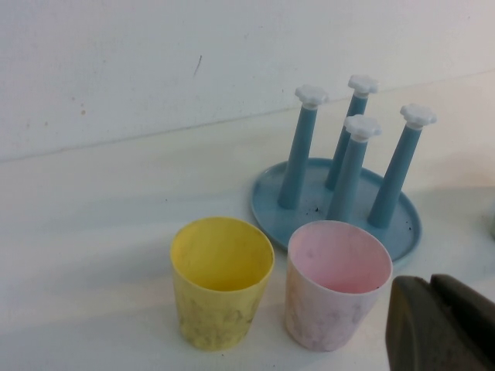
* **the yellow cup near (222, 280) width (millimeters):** 67
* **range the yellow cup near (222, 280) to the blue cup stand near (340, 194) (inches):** 6
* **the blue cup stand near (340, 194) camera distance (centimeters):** 47
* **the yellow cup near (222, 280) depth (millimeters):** 388
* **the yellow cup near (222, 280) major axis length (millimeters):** 100
